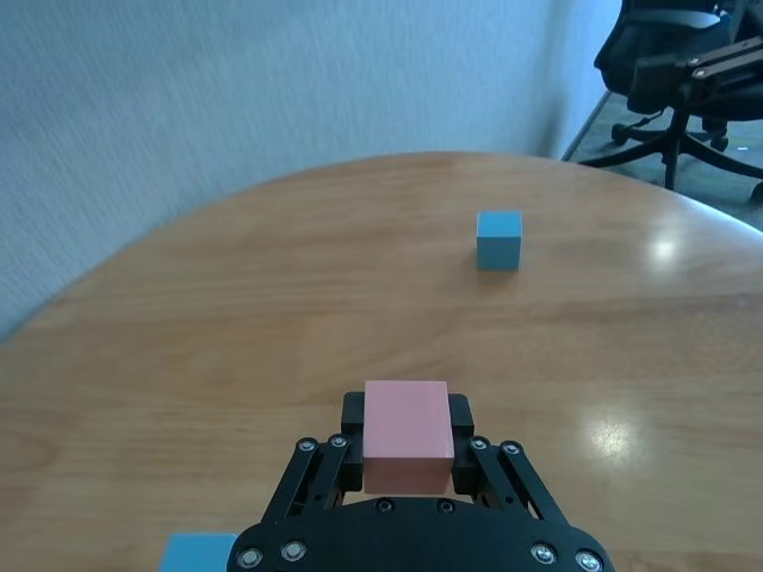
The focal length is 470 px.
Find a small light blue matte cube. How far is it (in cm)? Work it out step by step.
Position in the image: (498, 227)
Opposite edges: (499, 211), (499, 269)
Span in pixels = 269 − 211 = 58 px
Actual span ≈ 4.2 cm
Depth = focal length × actual span ÷ span in pixels = 470 × 4.2 ÷ 58 = 34.0 cm
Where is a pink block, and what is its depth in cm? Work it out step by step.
Position in the image: (407, 414)
Opposite edges: (364, 437), (451, 437)
Span in pixels = 451 − 364 = 87 px
Actual span ≈ 2.7 cm
Depth = focal length × actual span ÷ span in pixels = 470 × 2.7 ÷ 87 = 14.6 cm
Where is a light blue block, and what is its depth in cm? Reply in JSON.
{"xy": [188, 553], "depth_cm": 19.3}
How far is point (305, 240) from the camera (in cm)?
40.3
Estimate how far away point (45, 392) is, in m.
0.315
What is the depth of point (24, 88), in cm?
34.2
